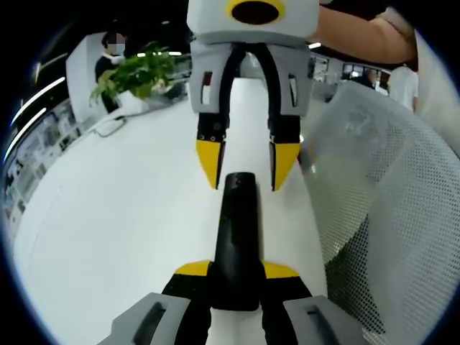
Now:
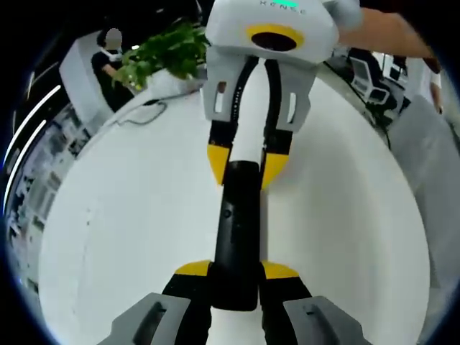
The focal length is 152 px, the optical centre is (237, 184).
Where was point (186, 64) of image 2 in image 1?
[144, 87]
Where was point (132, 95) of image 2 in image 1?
[117, 106]
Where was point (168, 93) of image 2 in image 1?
[132, 110]
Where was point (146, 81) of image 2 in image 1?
[117, 99]
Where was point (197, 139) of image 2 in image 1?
[121, 152]
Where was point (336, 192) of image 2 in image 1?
[175, 197]
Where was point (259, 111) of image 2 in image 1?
[172, 130]
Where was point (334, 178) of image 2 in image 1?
[183, 184]
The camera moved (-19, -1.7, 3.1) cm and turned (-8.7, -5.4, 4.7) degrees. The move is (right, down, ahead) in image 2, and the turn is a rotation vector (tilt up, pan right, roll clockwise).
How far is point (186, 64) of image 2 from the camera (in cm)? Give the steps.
Same point in image 1: (144, 87)
Lens distortion: too large to triangulate
Depth by eye ≈ 35.6 cm
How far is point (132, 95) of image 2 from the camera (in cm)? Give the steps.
Same point in image 1: (117, 106)
Lens distortion: too large to triangulate
Depth by eye ≈ 87.2 cm
